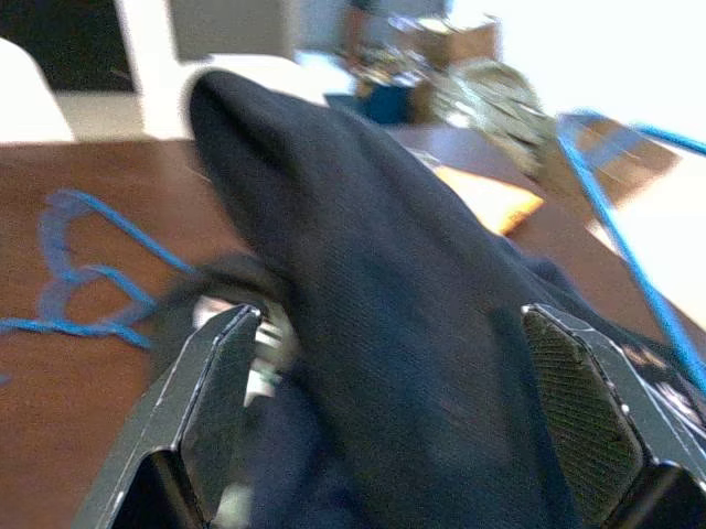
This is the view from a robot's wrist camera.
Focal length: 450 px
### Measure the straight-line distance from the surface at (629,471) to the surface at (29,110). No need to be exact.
~87 cm

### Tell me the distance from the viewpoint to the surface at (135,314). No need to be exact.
~34 cm

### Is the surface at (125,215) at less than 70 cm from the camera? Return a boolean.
true

